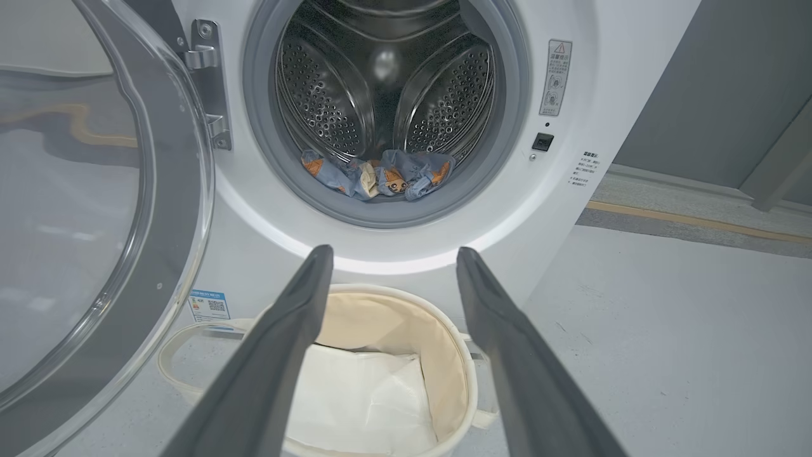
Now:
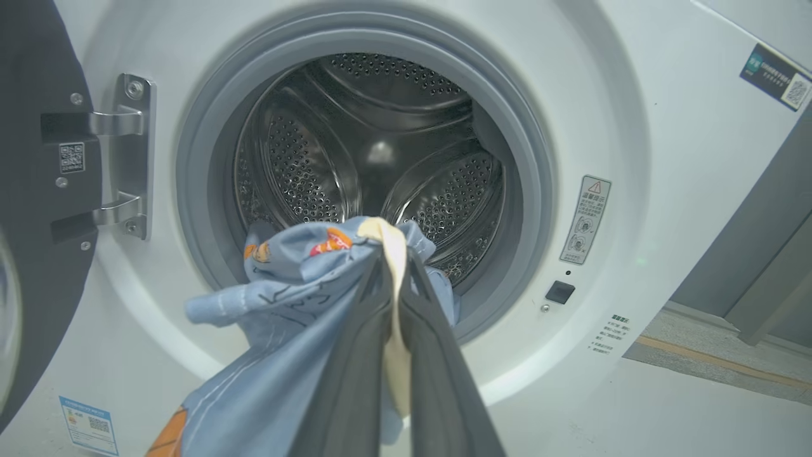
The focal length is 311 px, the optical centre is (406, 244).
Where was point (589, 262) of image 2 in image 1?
[562, 113]
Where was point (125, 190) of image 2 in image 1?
[210, 113]
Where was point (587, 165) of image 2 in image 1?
[550, 30]
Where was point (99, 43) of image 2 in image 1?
out of view
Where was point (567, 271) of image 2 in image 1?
[546, 123]
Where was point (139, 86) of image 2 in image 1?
[209, 27]
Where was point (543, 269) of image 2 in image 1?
[527, 124]
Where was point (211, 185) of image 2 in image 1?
[270, 99]
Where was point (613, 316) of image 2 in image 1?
[584, 153]
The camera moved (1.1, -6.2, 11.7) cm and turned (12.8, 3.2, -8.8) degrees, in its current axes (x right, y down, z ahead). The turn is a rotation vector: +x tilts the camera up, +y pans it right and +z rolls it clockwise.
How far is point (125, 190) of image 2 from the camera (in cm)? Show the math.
In image 1: (210, 113)
Lens distortion: too large to triangulate
Estimated depth ≈ 25.6 cm
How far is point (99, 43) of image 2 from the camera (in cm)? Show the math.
In image 1: out of view, so can't triangulate
Estimated depth ≈ 20.6 cm
